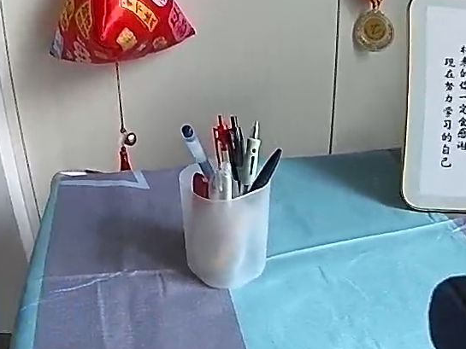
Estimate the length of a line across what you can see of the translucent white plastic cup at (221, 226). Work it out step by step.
Physical size ≈ 7.2 cm
Edges: (183, 224), (268, 229)
Size in pixels = sqrt((268 - 183)^2 + (229 - 224)^2) = 85 px
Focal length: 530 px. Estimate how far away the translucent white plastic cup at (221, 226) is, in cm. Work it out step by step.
Distance = focal length * physical size / size in pixels = 530 * 7.2 / 85 = 44.9 cm
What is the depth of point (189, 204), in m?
0.42
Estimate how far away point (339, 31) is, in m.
0.81
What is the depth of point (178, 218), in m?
0.54
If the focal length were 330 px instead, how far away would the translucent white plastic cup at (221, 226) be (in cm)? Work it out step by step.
Distance = focal length * physical size / size in pixels = 330 * 7.2 / 85 = 28.0 cm
